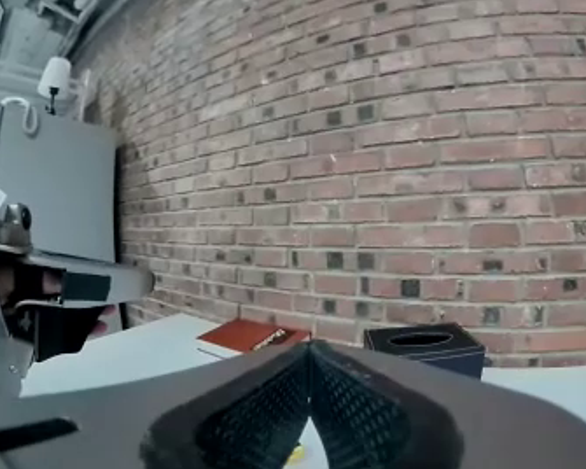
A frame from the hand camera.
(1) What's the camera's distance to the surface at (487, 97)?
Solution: 16.8 in.
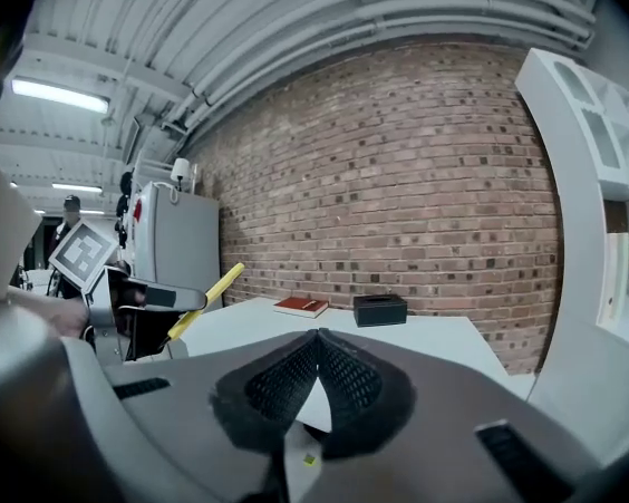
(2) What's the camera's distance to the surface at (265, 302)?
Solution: 39.3 in.
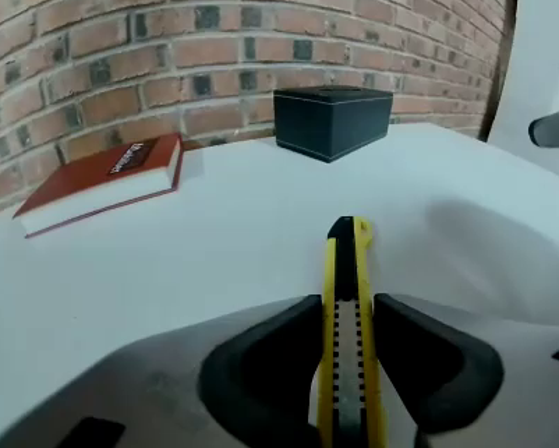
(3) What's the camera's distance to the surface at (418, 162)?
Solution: 10.9 in.
